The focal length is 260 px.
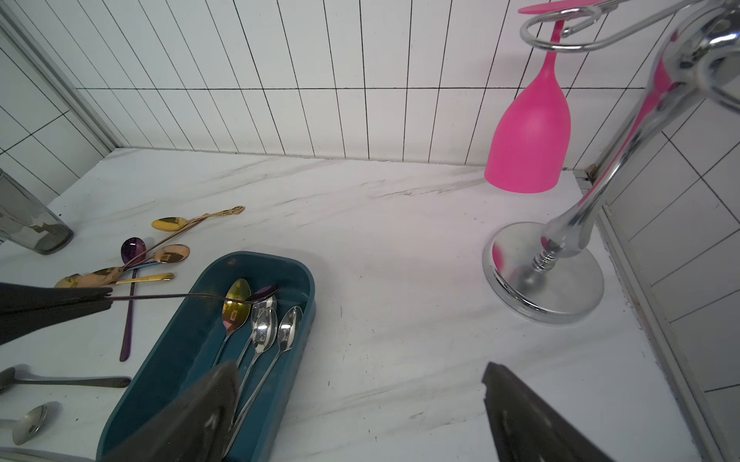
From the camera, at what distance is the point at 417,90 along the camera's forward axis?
47.3 cm

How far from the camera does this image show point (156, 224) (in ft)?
1.588

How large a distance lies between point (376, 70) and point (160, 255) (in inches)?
19.36

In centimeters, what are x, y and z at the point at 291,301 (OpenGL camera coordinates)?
(-10.1, -9.8, -38.9)

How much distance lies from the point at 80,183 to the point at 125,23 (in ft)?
1.225

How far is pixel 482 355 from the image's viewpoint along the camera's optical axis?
1.059 ft

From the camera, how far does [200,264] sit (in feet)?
1.469

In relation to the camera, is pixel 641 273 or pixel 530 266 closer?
pixel 530 266

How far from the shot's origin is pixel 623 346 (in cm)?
31.5

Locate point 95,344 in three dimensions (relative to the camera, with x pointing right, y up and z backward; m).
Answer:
(-0.386, -0.155, -0.377)

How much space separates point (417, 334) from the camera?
34.5 centimetres

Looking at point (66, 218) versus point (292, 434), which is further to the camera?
point (66, 218)

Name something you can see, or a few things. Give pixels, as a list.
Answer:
- thin dark spoon (180, 297)

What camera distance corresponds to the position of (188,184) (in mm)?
585

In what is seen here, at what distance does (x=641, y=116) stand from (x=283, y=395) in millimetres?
412

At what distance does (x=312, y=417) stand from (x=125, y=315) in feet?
1.097

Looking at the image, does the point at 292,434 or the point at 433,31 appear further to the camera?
the point at 433,31

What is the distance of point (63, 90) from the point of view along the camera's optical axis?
617mm
